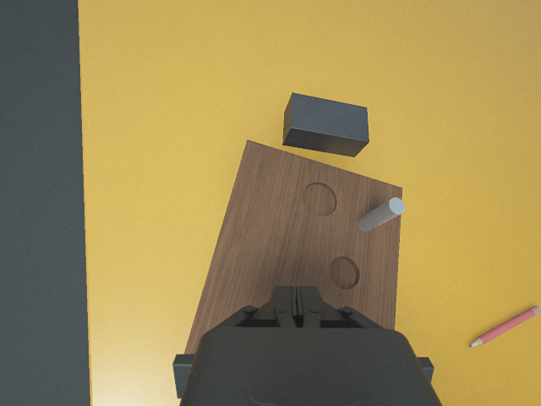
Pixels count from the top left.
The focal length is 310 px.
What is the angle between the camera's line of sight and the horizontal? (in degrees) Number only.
66
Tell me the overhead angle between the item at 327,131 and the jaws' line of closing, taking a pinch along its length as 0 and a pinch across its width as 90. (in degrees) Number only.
3
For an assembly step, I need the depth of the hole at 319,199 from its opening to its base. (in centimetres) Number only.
0.5
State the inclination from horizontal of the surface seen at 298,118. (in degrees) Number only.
0
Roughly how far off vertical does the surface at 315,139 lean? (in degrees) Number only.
0
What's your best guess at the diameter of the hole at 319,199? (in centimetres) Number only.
3.5
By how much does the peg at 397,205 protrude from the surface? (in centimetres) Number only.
5.3
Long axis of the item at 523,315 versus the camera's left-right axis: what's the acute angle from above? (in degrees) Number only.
20
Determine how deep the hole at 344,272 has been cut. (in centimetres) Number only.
0.8
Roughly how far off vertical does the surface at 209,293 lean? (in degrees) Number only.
90
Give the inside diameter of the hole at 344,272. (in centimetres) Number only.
2.9
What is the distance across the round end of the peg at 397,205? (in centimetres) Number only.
1.4
